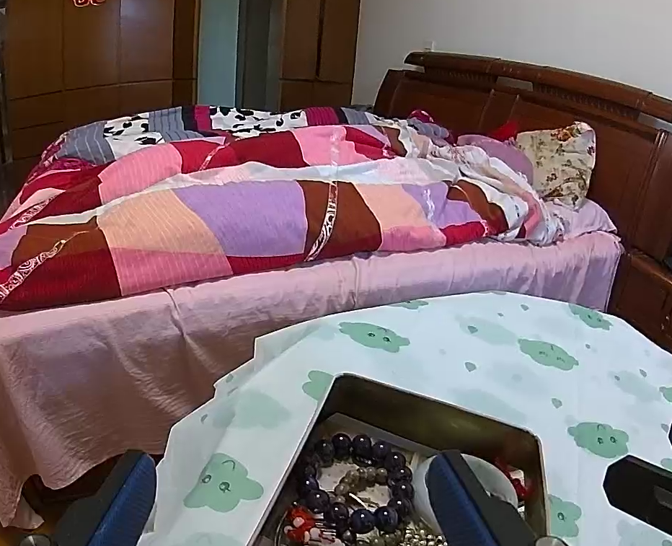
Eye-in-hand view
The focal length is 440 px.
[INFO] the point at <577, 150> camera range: 1527mm
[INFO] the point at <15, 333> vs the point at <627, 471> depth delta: 472mm
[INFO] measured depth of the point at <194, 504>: 227mm
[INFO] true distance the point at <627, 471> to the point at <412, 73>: 2852mm
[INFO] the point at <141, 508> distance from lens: 89mm
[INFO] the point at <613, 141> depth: 1471mm
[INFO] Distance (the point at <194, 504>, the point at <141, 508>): 164mm
